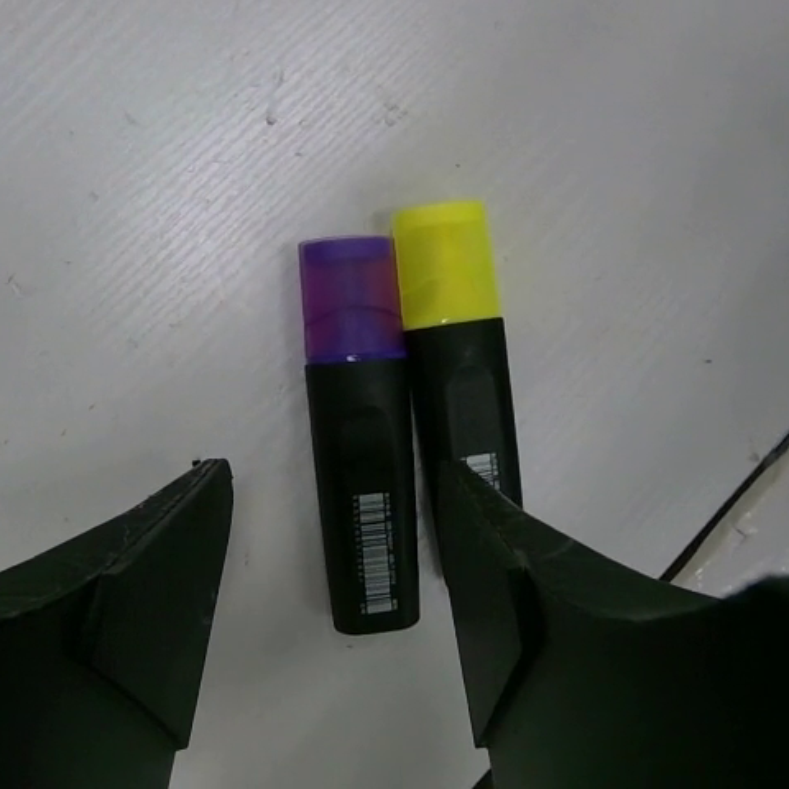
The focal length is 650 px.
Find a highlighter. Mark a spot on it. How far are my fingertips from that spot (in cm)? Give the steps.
Where the fingertips would meet: pixel (329, 473), depth: about 14.9 cm
Highlighter: pixel (347, 275), depth: about 16.4 cm
Forward = object depth - fingertip depth = 16.4 - 14.9 = 1.5 cm
Right of the fingertips: about 0.4 cm
Down from the fingertips: about -4.9 cm
Distance = sqrt(forward^2 + right^2 + down^2) = sqrt(1.5^2 + 0.4^2 + (-4.9)^2) = 5.1 cm
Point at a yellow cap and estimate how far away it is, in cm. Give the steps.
Location: (446, 275)
Edges: (437, 204), (452, 323)
Size in pixels = sqrt((452 - 437)^2 + (323 - 204)^2) = 120 px
Actual size: about 3.1 cm
Depth = focal length * actual size / size in pixels = 650 * 3.1 / 120 = 16.8 cm
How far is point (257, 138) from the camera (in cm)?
17.7
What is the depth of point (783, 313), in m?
0.198
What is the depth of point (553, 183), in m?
0.188
